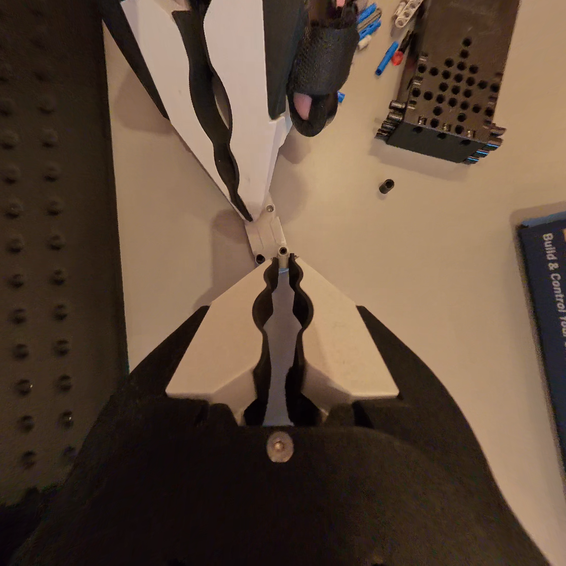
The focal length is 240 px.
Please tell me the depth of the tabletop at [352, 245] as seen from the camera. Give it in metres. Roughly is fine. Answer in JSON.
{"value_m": 0.17}
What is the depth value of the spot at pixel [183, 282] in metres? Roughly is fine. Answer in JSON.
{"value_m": 0.17}
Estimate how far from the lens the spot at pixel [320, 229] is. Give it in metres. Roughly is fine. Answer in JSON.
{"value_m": 0.17}
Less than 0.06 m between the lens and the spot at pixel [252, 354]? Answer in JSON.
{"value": false}
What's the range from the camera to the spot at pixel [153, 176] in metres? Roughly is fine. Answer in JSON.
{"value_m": 0.17}
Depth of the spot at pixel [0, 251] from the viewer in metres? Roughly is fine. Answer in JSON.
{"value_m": 0.14}
